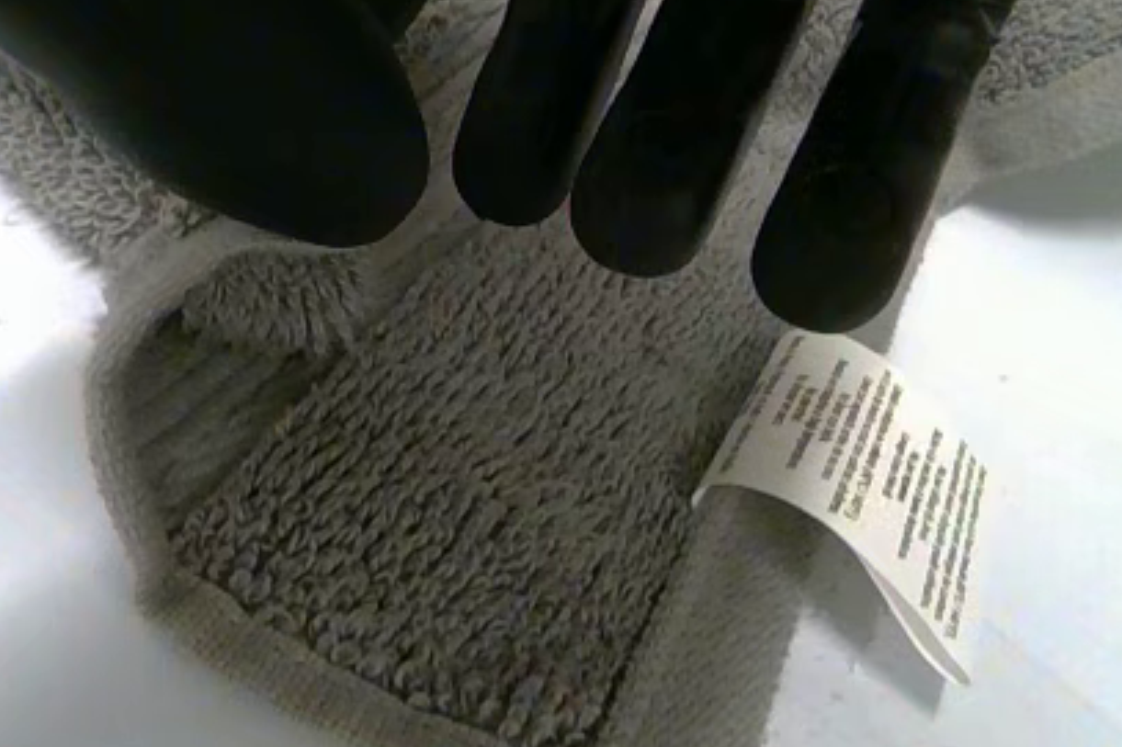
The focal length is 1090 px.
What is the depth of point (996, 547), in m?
0.17
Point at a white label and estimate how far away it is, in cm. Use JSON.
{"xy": [867, 489], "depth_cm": 14.6}
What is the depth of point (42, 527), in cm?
11.5
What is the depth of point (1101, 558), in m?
0.17
